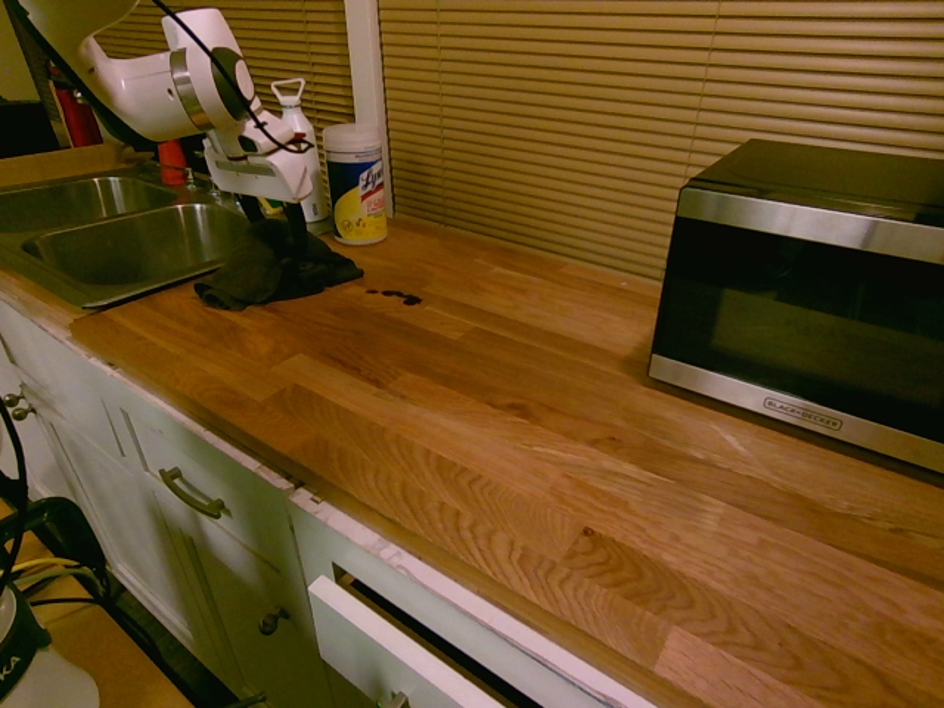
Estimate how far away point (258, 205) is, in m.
0.95
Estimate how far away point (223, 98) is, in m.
0.70
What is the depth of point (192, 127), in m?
0.72
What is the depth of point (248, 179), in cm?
87.7
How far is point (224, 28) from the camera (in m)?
0.75
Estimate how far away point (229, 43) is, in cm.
75.5
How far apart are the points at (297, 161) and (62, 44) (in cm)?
30.5
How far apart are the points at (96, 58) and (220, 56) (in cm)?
12.9
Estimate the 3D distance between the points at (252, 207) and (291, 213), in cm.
10.0
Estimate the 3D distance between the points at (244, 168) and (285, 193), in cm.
8.7
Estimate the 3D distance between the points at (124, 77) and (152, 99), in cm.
3.7
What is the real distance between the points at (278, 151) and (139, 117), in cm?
17.4
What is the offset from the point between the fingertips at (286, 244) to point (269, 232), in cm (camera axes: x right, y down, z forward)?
-3.4, -2.2, 1.2
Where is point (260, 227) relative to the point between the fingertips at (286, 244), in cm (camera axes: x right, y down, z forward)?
-4.3, -2.6, -0.4
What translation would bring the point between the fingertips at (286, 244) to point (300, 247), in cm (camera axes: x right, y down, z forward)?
3.3, 1.2, -3.7
